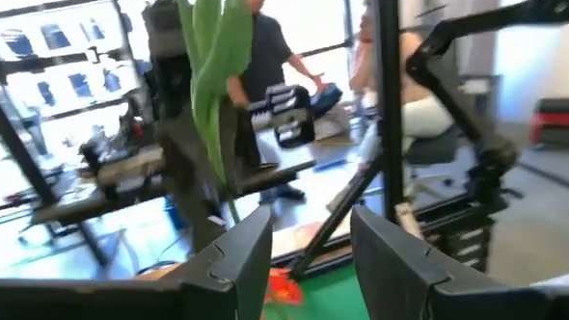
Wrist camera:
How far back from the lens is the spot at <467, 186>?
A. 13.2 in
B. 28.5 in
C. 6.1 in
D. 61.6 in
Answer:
B
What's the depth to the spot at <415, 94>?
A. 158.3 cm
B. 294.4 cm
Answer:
A
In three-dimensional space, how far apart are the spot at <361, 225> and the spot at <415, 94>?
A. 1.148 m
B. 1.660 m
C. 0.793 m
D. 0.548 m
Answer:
B
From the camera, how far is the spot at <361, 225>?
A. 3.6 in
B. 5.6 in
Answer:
A
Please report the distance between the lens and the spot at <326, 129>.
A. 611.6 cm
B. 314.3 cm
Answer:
B
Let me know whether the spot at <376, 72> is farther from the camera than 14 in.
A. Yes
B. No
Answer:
A
